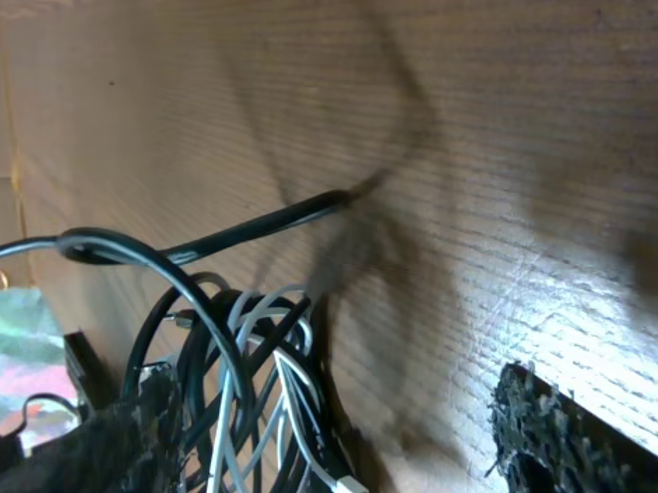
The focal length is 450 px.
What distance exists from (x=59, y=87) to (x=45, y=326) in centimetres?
61.2

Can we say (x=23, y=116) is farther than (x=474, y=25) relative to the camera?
Yes

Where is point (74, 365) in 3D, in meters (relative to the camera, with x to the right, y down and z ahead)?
(-0.311, 0.145, 0.550)

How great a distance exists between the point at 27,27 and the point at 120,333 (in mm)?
408

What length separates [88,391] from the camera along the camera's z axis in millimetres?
495

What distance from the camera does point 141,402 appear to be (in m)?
0.089

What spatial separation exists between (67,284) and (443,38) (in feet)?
2.060

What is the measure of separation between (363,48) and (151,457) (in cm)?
13.7

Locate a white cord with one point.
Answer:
(291, 380)

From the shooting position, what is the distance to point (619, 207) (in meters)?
0.105

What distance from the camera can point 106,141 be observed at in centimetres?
38.6

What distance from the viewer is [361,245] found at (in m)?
0.172

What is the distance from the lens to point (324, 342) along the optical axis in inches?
7.84

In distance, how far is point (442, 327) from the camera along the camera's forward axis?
149 mm

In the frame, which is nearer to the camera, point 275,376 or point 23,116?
point 275,376

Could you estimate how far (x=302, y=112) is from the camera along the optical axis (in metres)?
0.185

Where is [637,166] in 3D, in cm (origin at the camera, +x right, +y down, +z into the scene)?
(6.9, -1.8, 10.1)

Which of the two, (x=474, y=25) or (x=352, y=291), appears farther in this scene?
(x=352, y=291)
